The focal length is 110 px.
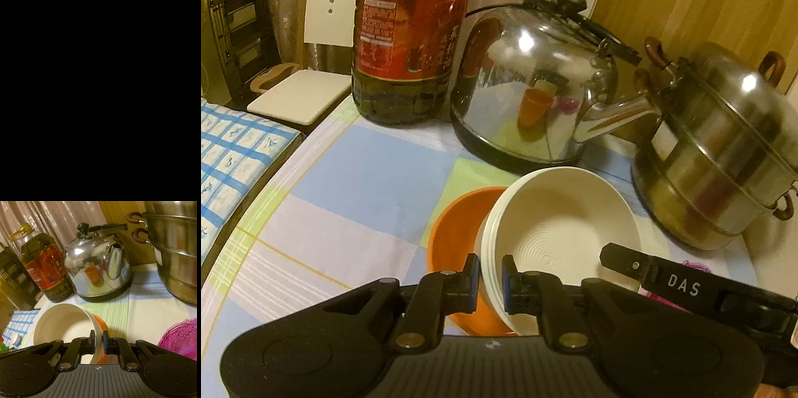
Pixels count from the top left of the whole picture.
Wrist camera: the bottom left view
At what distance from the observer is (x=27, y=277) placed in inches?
75.18

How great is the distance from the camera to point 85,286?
353mm

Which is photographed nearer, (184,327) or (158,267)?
(184,327)

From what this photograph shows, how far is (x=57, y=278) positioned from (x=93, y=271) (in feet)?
0.54

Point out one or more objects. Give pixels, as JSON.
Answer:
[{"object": "orange bowl", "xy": [100, 322]}, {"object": "pink patterned glass bowl", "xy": [192, 343]}]

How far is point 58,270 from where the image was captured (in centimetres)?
39.6

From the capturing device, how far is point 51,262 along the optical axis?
0.37 meters

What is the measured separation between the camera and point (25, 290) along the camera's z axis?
1854 millimetres

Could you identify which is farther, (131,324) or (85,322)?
(131,324)

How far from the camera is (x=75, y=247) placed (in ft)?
1.01

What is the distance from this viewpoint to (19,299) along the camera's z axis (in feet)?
5.43

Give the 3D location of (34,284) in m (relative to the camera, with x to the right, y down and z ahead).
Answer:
(-1.316, -0.333, 2.043)

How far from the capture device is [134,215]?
0.934 feet

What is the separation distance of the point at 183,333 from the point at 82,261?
1.002 ft

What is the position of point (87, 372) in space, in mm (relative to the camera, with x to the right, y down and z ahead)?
(-6, 38, 50)

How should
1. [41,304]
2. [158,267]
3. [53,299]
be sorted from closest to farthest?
[158,267] → [53,299] → [41,304]

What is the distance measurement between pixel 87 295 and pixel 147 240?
0.25 metres

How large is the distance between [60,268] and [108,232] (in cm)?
22.5
